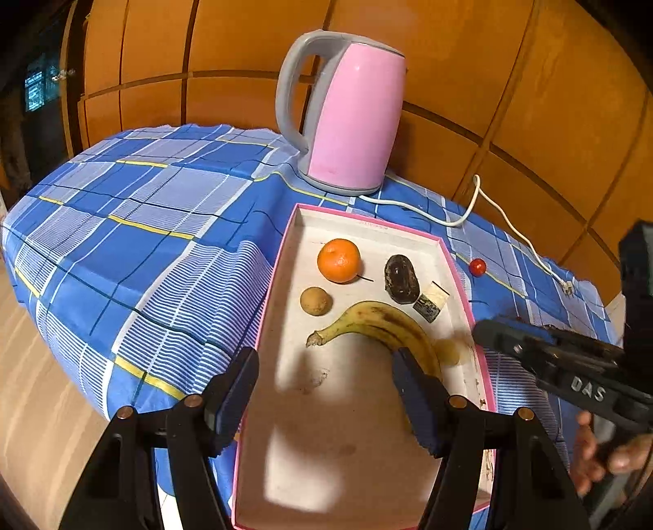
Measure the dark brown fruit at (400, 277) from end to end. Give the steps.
True span ≈ 4.7 cm
Endpoints: (397, 255), (404, 303)
Span in pixels = sqrt((404 - 397)^2 + (303 - 255)^2) = 49 px
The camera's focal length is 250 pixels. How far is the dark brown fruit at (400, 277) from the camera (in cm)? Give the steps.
Depth = focal length * true span / span in pixels = 250 * 4.7 / 49 = 24.0 cm
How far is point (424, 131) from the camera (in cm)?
41.5
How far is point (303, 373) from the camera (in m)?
0.178
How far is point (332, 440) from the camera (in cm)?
14.8
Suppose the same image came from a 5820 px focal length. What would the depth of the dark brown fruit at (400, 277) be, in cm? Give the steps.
Depth = focal length * true span / span in pixels = 5820 * 4.7 / 49 = 558.2 cm
